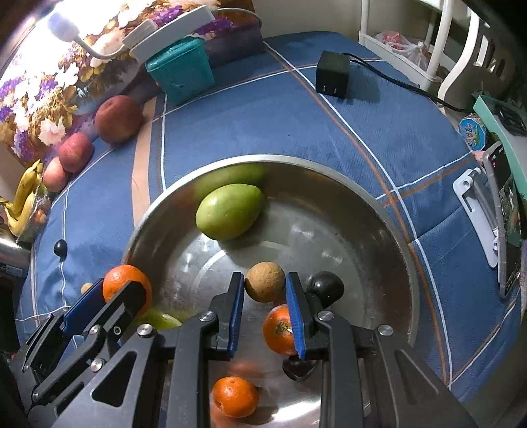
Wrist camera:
Query: Starting your eye at the green fruit at pixel <227, 211> in the image and moving it to the black charger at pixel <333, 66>, does your gaze move left or right?
Result: right
Query: If I want a cropped picture showing the black charger without the green fruit at pixel <227, 211>, should I cut from the right or left side?
Result: left
